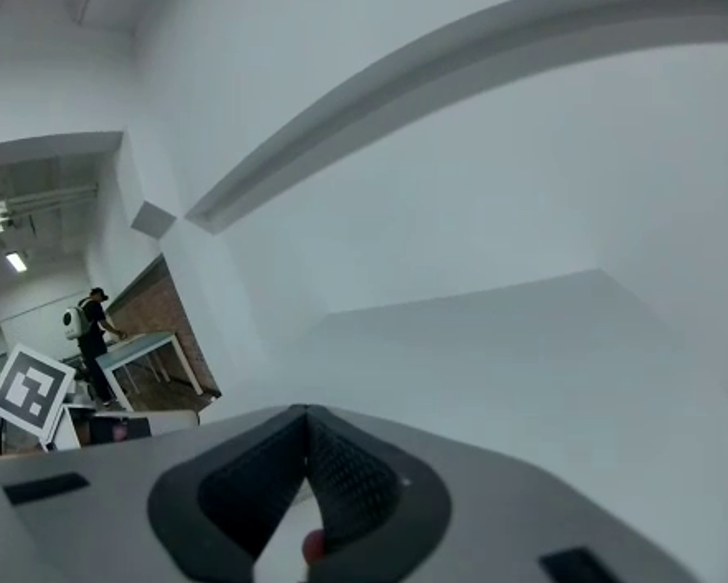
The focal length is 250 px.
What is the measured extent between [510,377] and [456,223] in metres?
0.506

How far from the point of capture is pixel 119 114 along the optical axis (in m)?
0.805

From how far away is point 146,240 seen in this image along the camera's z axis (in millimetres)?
1449

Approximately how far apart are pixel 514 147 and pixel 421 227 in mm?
363

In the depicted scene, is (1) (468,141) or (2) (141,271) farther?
(2) (141,271)

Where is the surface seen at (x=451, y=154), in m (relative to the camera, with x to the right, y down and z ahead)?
(0.273, -0.401, 0.694)

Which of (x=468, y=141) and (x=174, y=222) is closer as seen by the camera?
(x=468, y=141)

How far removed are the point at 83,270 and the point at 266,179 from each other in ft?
18.874

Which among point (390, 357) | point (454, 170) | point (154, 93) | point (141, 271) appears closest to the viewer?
point (390, 357)

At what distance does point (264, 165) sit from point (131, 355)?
2047 millimetres

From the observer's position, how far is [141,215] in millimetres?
1010

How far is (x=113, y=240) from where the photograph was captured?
1.857 m

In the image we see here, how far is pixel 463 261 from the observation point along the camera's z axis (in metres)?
0.796

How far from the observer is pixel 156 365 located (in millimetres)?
2608

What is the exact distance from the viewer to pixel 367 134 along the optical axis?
2.488 feet

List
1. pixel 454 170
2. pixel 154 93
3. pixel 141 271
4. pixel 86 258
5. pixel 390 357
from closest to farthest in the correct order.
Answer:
pixel 390 357 < pixel 454 170 < pixel 154 93 < pixel 141 271 < pixel 86 258

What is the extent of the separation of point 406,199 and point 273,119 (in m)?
0.527

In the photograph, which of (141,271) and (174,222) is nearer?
(174,222)

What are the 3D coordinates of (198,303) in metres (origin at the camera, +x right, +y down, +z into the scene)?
(-0.941, 0.072, 1.231)

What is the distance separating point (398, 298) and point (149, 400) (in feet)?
10.425

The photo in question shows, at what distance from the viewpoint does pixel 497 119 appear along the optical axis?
60.8cm

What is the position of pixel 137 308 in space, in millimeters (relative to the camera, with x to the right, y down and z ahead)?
(-2768, 226, 2301)

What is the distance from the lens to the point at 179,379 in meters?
2.374
